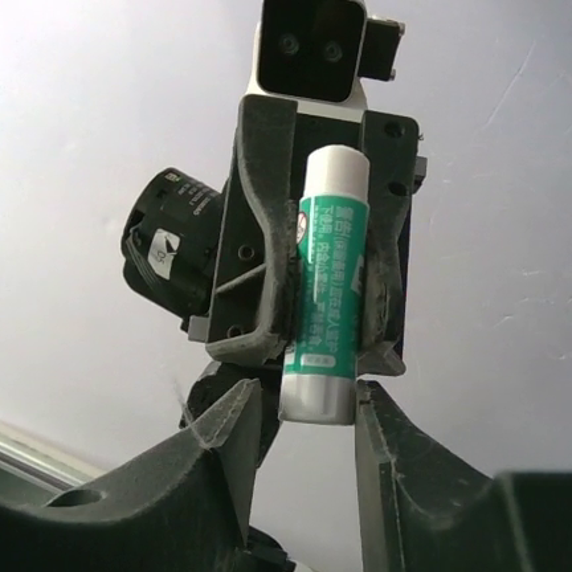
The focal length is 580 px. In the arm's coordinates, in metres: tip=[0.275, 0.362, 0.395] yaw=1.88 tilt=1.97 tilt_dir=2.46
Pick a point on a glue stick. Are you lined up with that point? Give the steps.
Glue stick: at (319, 360)
Going straight down, the gripper lands at: (304, 391)
Error right in the picture ≈ 0.008 m
Error up in the picture ≈ -0.010 m (as if seen from straight overhead; perspective puts the point's pixel above the landing spot)
Picture right, in the arm's axes = (cos(yaw), sin(yaw)) = (cos(1.88), sin(1.88)) = (-0.304, 0.953)
Picture up, in the arm's axes = (-sin(yaw), cos(yaw)) = (-0.953, -0.304)
Move = error right × picture right + error up × picture up = 0.008 × (-0.304, 0.953) + (-0.010) × (-0.953, -0.304) = (0.007, 0.011) m
Goal = tip + move = (0.275, 0.362) + (0.007, 0.011) = (0.282, 0.373) m
Distance to move = √(0.007² + 0.011²) = 0.013 m
Lined up (within 0.02 m)? 0.013 < 0.02, so yes
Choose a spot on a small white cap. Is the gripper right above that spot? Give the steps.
Small white cap: at (335, 162)
Going straight down, the gripper lands at: (304, 391)
Error right in the picture ≈ 0.058 m
Error up in the picture ≈ -0.005 m (as if seen from straight overhead; perspective puts the point's pixel above the landing spot)
Picture right, in the arm's axes = (cos(yaw), sin(yaw)) = (cos(1.88), sin(1.88)) = (-0.304, 0.953)
Picture up, in the arm's axes = (-sin(yaw), cos(yaw)) = (-0.953, -0.304)
Move = error right × picture right + error up × picture up = 0.058 × (-0.304, 0.953) + (-0.005) × (-0.953, -0.304) = (-0.013, 0.057) m
Goal = tip + move = (0.275, 0.362) + (-0.013, 0.057) = (0.262, 0.419) m
Distance to move = √((-0.013)² + 0.057²) = 0.058 m
Lined up (within 0.02 m)? 0.058 ≥ 0.02, so no
